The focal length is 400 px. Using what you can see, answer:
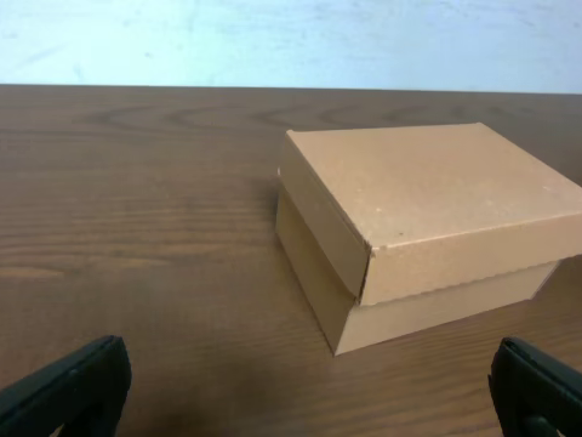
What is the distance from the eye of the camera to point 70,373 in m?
0.076

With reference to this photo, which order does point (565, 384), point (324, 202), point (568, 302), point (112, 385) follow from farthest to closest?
point (568, 302)
point (324, 202)
point (112, 385)
point (565, 384)

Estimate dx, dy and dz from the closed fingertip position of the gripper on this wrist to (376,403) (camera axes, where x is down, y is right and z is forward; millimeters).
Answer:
(83, 51, 151)

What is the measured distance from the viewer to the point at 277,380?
9.90 inches

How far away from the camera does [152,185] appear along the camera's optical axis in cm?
39.1

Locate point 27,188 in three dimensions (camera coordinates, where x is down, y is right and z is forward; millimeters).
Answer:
(-27, -239, 364)

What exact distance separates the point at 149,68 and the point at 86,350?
549 millimetres

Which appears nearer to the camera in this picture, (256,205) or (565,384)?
(565,384)

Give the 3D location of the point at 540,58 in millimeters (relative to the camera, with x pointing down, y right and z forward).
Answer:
(-304, 475, 725)

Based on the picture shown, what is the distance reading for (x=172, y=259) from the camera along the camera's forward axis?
320 millimetres

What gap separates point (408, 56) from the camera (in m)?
0.649

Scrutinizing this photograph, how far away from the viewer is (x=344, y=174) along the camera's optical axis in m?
0.254

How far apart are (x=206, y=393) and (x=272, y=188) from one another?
0.220m

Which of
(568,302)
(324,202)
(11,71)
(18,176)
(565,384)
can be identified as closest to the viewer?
(565,384)

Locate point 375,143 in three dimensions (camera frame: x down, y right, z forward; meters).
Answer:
(-0.056, 0.063, 0.294)

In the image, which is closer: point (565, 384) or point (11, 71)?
point (565, 384)

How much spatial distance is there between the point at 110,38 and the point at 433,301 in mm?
510

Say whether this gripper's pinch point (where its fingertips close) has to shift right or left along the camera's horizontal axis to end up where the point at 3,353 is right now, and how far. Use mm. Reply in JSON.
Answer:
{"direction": "left", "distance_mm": 179}

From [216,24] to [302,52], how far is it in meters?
0.133

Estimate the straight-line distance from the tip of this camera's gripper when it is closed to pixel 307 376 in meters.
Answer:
0.174

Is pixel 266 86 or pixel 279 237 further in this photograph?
pixel 266 86

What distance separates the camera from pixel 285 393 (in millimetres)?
245

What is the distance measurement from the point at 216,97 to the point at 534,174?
421mm

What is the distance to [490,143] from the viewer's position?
0.319 m

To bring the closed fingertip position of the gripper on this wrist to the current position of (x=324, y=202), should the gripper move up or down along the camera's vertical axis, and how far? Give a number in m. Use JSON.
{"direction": "up", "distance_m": 0.044}

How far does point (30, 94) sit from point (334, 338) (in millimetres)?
491

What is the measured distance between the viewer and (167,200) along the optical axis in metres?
0.376
